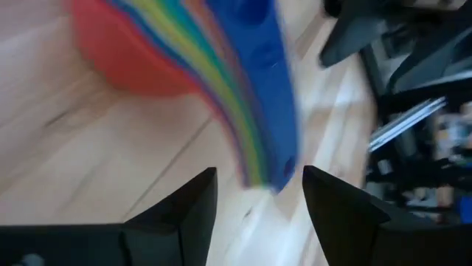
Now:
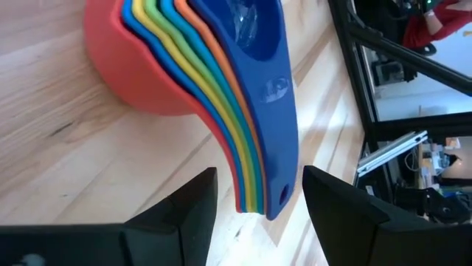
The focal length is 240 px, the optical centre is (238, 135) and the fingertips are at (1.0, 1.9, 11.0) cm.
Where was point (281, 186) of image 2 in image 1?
[285, 159]
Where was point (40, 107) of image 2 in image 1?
[34, 96]
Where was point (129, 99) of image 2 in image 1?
[121, 84]
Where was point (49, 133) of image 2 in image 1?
[45, 122]
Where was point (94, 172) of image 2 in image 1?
[93, 162]
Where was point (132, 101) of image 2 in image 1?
[125, 86]
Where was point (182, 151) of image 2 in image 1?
[182, 137]
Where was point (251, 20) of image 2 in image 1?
out of view
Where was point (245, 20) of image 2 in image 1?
out of view
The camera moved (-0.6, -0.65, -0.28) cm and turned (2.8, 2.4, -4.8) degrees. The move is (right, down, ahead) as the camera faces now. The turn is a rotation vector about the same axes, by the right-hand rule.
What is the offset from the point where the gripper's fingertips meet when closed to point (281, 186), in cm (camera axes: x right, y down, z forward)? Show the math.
Same point in image 1: (285, 159)
Lens distortion: small
Without the rotation = (285, 159) rotated by (-2.8, -2.4, 4.8) degrees = (272, 174)
Shift in y = 174 − 186 = -12 px
Pixels from centre = 174 − 135 = 39 px
Depth = (focal length × move down − pixels from centre × move ahead) / shift = (240 × (-0.65) − 39 × (-0.28)) / (-12) = (-156 − (-10.92)) / (-12) = -145.08 / (-12) = 12.1 cm
Right of the camera = (x − centre x) × depth / focal length = (281 − 238) × 12.1 / 240 = 2.2 cm
Down from the camera = (y − centre y) × depth / focal length = (186 − 135) × 12.1 / 240 = 2.6 cm
From the fingertips = (right, down, depth) − fingertips = (2.2, 2.6, 12.1) − (1.0, 1.9, 11.0) = (1.2, 0.7, 1.1) cm
Between the fingers? maybe
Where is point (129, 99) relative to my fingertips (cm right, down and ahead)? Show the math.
Same point in image 1: (121, 84)
Lens distortion: small
Without the rotation = (121, 84) rotated by (-2.8, -2.4, 4.8) degrees = (114, 85)
Shift in x = 114 − 129 = -15 px
Pixels from centre = 114 − 238 = -124 px
Depth = (focal length × move right − pixels from centre × move ahead) / shift = (240 × (-0.6) − (-124) × (-0.28)) / (-15) = (-144 − 34.72) / (-15) = -178.72 / (-15) = 11.9 cm
Right of the camera = (x − centre x) × depth / focal length = (129 − 238) × 11.9 / 240 = -5.4 cm
Down from the camera = (y − centre y) × depth / focal length = (99 − 135) × 11.9 / 240 = -1.8 cm
From the fingertips = (right, down, depth) − fingertips = (-5.4, -1.8, 11.9) − (1.0, 1.9, 11.0) = (-6.4, -3.7, 0.9) cm
Between the fingers? no
